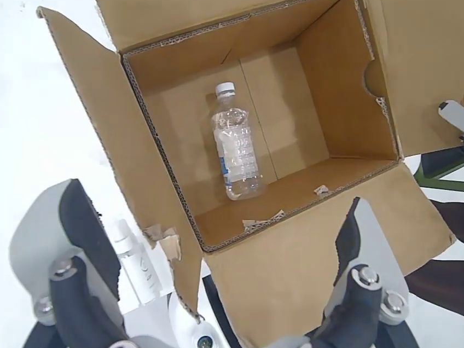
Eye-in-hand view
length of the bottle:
18.1 cm
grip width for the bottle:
5.7 cm
